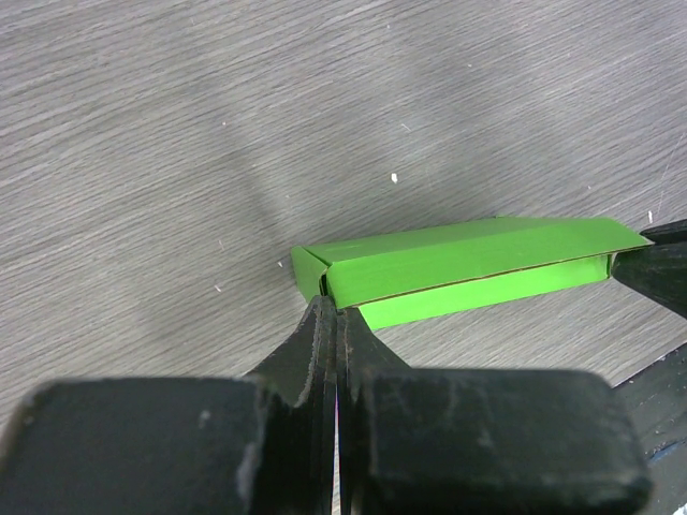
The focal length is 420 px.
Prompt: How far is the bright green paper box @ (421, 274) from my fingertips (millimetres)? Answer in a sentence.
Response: That's about 34 mm.

